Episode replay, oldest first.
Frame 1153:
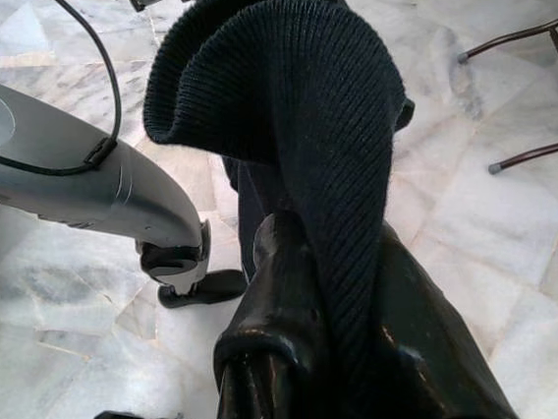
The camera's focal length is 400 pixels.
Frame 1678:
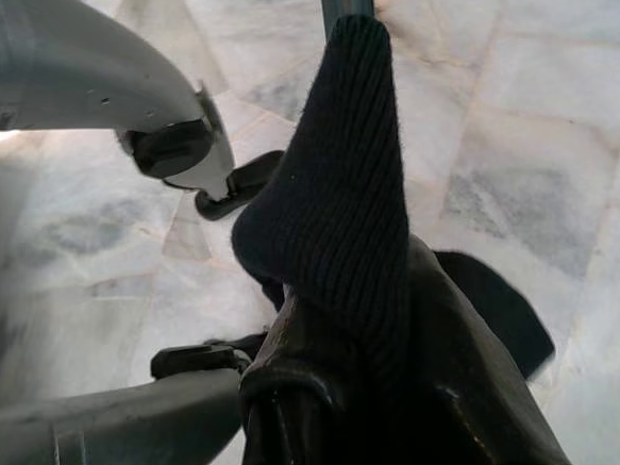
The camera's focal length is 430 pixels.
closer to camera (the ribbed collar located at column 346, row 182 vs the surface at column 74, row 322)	ribbed collar located at column 346, row 182
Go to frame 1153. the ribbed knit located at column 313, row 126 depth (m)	0.066
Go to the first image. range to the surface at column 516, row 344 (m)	0.842
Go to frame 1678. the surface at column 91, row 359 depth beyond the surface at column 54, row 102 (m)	0.533
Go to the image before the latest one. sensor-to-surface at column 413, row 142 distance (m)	1.067
